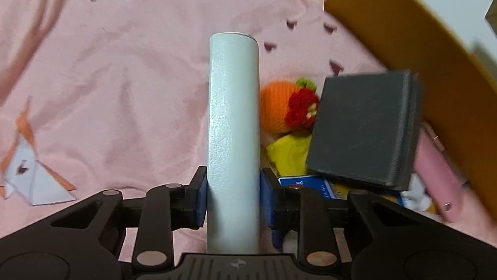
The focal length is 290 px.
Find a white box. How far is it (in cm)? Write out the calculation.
Pixel: (233, 141)
Endpoints: (208, 143), (260, 143)
Span in the image = 260 - 208 = 52 px
Physical span ≈ 2.5 cm
Depth = focal length · physical span / span in the image = 290 · 2.5 / 52 = 13.9 cm
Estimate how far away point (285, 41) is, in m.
0.263
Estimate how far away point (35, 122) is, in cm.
25.3
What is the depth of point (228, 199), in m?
0.130
